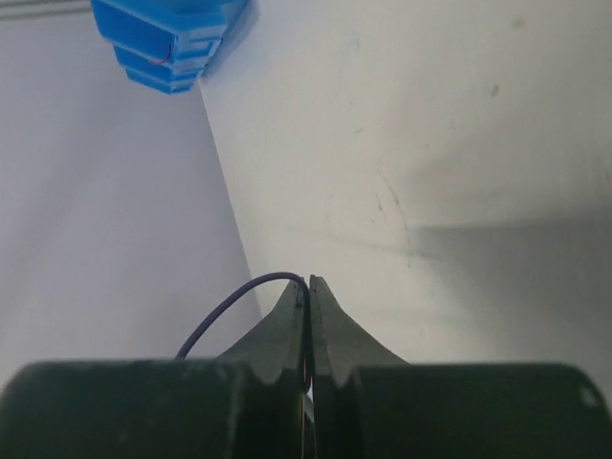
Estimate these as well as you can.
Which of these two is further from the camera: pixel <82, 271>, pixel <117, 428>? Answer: pixel <82, 271>
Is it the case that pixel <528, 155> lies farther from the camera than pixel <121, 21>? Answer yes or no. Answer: no
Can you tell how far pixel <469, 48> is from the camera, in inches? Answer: 4.4 inches
